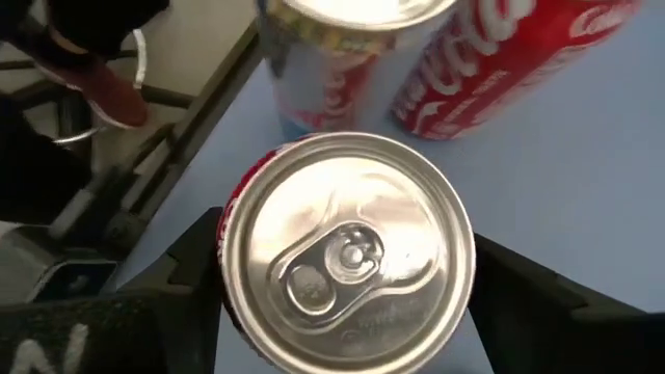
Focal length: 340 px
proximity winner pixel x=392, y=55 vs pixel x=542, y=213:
Pixel x=392, y=55
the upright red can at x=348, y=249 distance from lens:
7.5 cm
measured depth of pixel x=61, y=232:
14.4 cm
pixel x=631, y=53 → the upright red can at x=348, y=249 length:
27.3 cm
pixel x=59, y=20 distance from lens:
56.9 cm
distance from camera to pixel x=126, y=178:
16.7 cm
